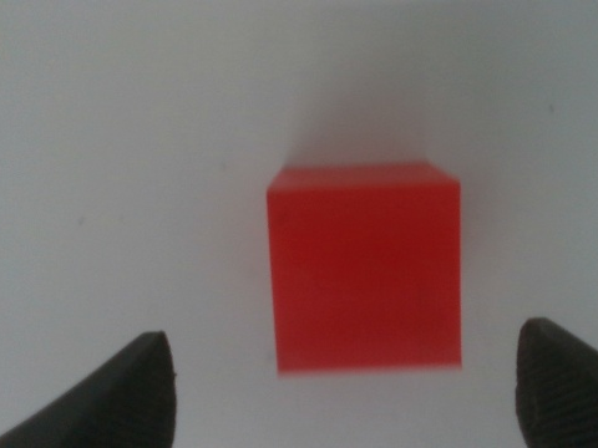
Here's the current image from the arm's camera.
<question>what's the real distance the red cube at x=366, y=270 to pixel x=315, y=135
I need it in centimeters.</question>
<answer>6.1 cm</answer>
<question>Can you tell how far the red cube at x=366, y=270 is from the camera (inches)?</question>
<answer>5.5 in</answer>
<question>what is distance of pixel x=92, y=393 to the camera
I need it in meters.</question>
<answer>0.092 m</answer>
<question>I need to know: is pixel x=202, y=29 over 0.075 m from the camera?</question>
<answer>yep</answer>
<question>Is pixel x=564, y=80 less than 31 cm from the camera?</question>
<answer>yep</answer>
